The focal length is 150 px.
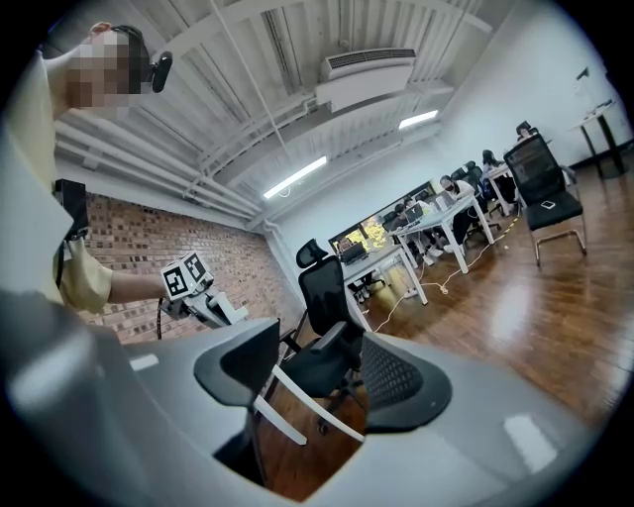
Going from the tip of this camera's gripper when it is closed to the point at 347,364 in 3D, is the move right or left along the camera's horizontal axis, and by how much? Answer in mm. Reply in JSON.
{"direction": "right", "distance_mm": 161}

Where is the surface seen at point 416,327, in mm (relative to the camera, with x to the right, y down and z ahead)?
(940, 756, 1191)

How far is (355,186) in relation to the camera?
3.58 m

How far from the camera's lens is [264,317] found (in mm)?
2031

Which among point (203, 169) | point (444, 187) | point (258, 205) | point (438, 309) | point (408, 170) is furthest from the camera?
point (408, 170)

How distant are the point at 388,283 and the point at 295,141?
2756 mm

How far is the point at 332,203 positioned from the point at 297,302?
254.9 cm

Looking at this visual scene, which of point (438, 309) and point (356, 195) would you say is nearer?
point (438, 309)

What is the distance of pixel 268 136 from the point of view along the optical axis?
1.83 metres

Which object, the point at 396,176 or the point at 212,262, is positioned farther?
the point at 396,176

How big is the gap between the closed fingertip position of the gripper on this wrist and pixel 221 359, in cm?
6.7

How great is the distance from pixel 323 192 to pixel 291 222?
1090 mm

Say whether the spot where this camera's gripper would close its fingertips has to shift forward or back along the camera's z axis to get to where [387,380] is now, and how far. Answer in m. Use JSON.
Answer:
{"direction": "back", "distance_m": 0.047}

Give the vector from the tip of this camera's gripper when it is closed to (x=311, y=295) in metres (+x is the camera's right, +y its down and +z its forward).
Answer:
(-0.048, 0.332, 1.083)

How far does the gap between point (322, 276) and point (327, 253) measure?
0.18m

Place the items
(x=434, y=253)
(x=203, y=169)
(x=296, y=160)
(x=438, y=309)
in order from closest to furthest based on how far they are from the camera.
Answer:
(x=438, y=309) < (x=203, y=169) < (x=434, y=253) < (x=296, y=160)

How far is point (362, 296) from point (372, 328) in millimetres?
945

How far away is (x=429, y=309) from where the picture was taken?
1292mm

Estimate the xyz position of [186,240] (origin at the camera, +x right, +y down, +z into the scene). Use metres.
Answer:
(-1.511, -0.095, 1.400)

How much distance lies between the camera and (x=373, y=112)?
7.293ft

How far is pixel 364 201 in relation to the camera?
3.58 metres

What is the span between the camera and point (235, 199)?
226.0cm

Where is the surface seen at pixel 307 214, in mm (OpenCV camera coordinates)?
(-266, -845, 3658)

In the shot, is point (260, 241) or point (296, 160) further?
point (260, 241)

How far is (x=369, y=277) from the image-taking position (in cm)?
250.0

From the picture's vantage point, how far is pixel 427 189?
136.37 inches

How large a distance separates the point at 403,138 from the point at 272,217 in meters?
3.62
